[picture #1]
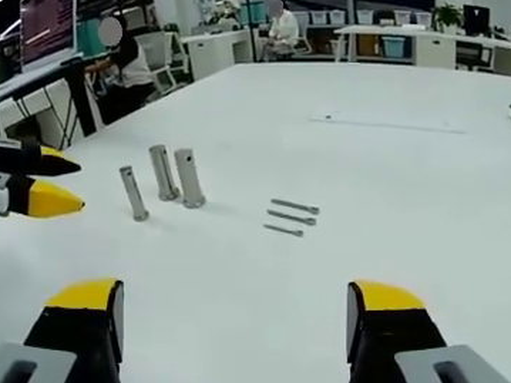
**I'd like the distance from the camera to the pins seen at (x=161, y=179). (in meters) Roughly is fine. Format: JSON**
{"result_m": 0.34}

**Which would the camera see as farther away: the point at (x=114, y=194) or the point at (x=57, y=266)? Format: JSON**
{"result": "point at (x=114, y=194)"}

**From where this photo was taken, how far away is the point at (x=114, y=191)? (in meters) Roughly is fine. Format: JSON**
{"result_m": 0.37}

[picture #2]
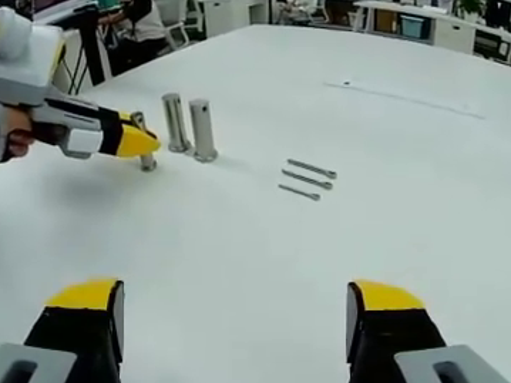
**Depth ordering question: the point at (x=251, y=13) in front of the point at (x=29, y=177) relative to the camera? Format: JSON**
{"result": false}

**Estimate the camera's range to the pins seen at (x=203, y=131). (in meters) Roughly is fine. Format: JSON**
{"result_m": 0.30}

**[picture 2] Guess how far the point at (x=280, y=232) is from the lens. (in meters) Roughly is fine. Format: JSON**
{"result_m": 0.23}

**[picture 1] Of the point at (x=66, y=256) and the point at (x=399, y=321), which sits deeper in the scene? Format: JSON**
{"result": "point at (x=66, y=256)"}

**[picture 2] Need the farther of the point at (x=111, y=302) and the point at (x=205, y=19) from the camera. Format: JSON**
{"result": "point at (x=205, y=19)"}

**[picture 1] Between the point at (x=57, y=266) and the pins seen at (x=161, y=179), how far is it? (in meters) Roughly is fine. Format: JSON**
{"result_m": 0.16}

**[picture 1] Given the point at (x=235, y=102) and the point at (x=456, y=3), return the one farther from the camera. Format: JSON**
{"result": "point at (x=456, y=3)"}

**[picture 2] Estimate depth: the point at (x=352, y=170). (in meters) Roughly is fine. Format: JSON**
{"result_m": 0.29}

